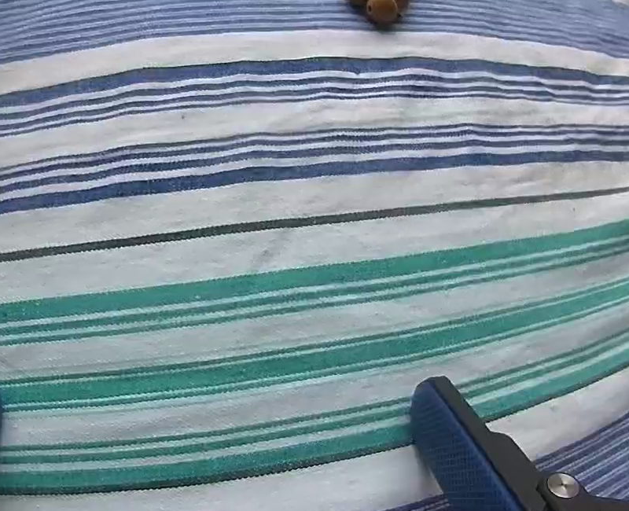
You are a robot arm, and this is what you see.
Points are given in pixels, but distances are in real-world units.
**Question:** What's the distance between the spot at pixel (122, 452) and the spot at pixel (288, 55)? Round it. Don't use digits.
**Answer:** five inches

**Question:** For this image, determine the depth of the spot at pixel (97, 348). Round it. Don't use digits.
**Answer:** four inches

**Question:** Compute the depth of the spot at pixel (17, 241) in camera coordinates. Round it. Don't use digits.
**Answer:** four inches

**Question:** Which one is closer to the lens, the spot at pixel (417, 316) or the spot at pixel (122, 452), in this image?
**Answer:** the spot at pixel (122, 452)

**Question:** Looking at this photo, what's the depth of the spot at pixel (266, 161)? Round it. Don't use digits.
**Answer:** five inches

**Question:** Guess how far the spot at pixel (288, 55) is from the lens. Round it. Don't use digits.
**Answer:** six inches

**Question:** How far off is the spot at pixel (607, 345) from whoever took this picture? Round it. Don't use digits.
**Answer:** five inches

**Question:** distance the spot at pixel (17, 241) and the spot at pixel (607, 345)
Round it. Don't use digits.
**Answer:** seven inches

